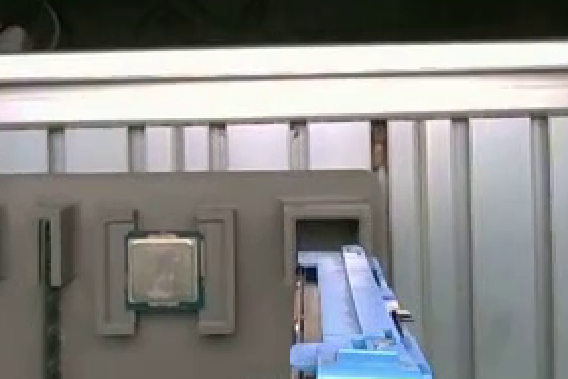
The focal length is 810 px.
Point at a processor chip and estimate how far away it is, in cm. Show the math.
Position in the image: (165, 262)
Edges: (164, 234), (164, 309)
Size in pixels = 309 - 234 = 75 px
Physical size ~ 3.5 cm
Distance from the camera = focal length * physical size / size in pixels = 810 * 3.5 / 75 = 37.8 cm
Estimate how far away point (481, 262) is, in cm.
39.9
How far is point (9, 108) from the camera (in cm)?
39.6
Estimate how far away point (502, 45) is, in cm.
40.0
